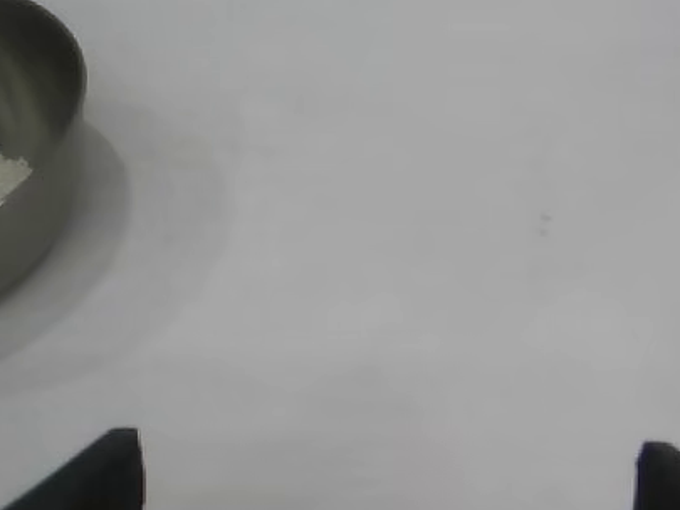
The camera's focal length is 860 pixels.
For this image, determine the depth of the rice container. Round it. Use a full sentence.
The distance between the camera and the rice container comes out to 51 cm.
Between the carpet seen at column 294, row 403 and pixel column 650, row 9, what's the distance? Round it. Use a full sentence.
I can't see the carpet here.
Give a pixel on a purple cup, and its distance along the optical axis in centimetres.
I don't see any purple cup in this image.
Estimate the camera's range to pixel column 172, row 84. Round it. Use a full sentence.
From the lens, pixel column 172, row 84 is about 58 cm away.
